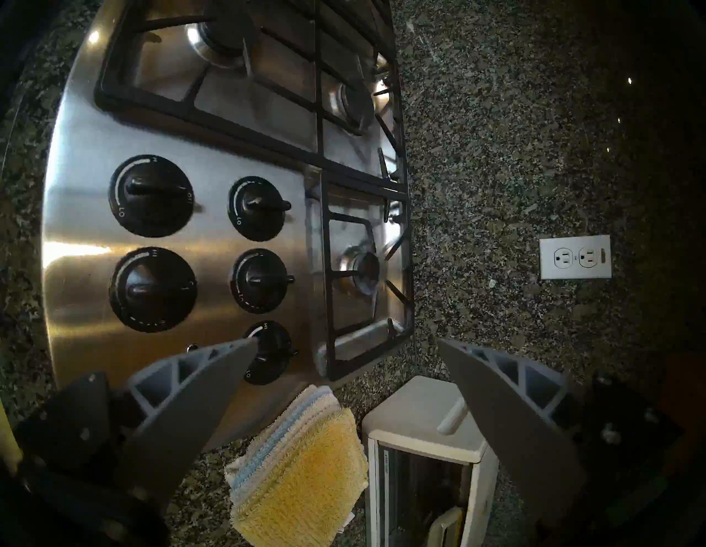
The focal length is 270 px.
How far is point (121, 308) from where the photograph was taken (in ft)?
0.59

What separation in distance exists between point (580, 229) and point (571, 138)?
0.510 ft

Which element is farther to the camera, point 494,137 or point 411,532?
point 494,137

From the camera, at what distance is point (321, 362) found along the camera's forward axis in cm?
34.4

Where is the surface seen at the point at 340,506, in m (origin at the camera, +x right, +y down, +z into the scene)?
(-0.009, 0.243, 0.245)

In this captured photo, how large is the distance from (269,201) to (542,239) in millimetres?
440

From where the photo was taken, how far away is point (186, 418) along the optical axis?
6.7 centimetres

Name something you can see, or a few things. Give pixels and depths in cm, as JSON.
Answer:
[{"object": "knobs", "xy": [152, 194], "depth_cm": 19.5}]

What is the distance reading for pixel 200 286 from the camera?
231 millimetres

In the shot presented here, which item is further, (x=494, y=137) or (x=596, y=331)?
(x=494, y=137)

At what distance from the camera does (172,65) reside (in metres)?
0.22

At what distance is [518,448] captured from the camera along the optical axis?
64mm

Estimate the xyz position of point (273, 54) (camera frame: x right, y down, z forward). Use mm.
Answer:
(-88, -254, 280)

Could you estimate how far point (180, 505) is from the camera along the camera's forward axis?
20.5cm

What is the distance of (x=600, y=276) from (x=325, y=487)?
0.49 m

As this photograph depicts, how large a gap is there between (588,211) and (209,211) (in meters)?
0.54

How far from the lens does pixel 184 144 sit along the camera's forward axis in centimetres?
22.1

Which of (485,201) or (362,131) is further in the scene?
(485,201)
